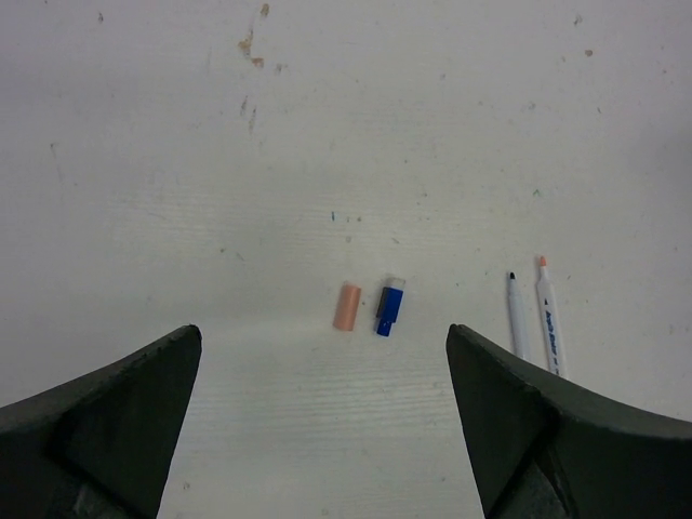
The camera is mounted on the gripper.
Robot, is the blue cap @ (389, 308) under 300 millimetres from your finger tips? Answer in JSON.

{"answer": true}

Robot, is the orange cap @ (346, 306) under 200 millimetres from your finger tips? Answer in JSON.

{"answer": true}

